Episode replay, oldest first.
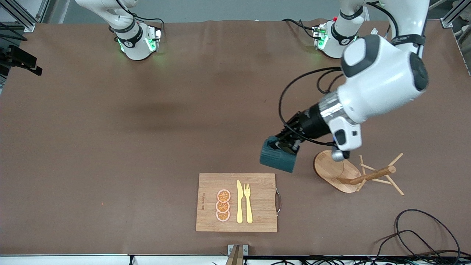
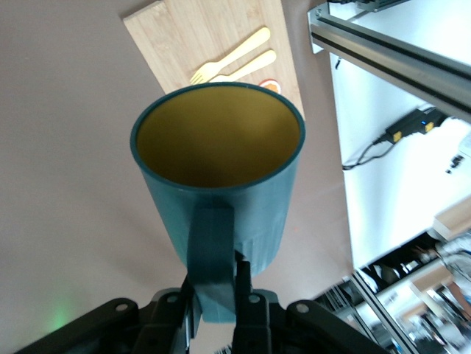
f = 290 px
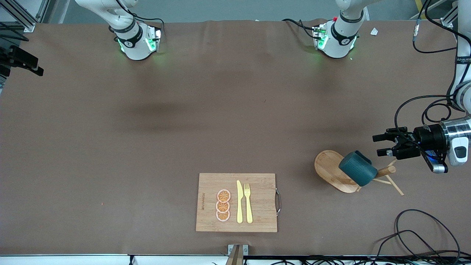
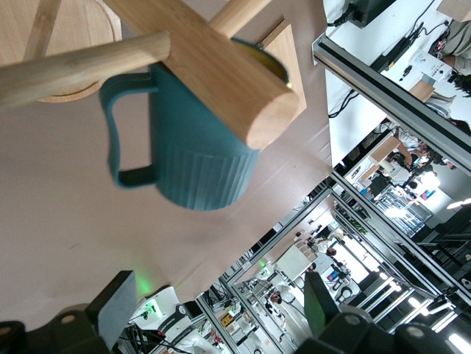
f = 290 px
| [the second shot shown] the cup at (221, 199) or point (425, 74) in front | The cup at (221, 199) |
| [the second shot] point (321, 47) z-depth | 52 cm |
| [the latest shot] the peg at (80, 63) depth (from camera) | 8 cm |
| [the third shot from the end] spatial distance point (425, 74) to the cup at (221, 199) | 35 cm |
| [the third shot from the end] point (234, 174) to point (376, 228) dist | 116 cm |
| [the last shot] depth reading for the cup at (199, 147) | 12 cm |
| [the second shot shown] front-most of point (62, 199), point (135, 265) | Point (62, 199) |
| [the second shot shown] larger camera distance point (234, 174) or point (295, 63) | Point (295, 63) |
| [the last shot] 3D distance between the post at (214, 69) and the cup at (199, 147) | 3 cm |
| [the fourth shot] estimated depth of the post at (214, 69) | 10 cm |
